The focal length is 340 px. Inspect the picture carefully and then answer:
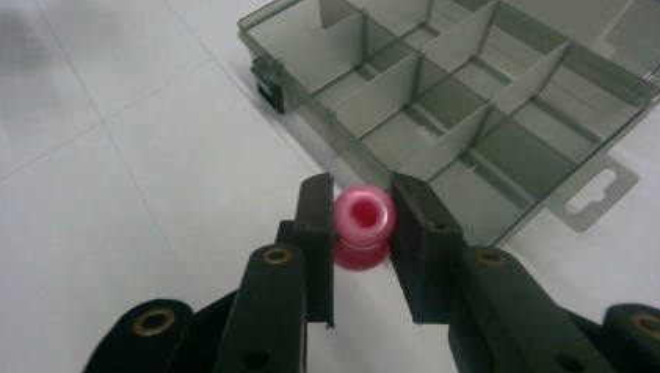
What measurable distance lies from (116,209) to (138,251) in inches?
1.37

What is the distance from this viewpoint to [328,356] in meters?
0.161

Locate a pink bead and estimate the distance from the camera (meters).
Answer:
[362, 223], 0.095 meters

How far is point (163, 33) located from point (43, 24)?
119 millimetres

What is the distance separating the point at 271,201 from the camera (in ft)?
0.660

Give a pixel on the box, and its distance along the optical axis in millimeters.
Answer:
(461, 99), 182 millimeters

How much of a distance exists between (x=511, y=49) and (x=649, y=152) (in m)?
0.104

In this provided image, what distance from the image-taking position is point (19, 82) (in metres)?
0.268

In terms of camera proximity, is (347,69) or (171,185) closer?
(171,185)

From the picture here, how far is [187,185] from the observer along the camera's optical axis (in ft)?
0.694

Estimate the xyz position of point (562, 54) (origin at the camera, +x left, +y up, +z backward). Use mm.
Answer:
(-128, 73, -186)

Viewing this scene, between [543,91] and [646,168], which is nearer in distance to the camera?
[646,168]

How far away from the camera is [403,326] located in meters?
0.164

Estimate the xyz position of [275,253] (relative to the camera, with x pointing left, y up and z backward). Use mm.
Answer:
(12, -14, -73)

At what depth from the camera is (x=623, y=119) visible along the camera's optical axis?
7.80 inches

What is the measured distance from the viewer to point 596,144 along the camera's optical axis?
0.644 feet

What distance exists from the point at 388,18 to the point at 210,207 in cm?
17.0

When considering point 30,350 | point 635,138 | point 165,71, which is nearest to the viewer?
point 30,350

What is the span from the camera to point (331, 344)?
16.3 cm
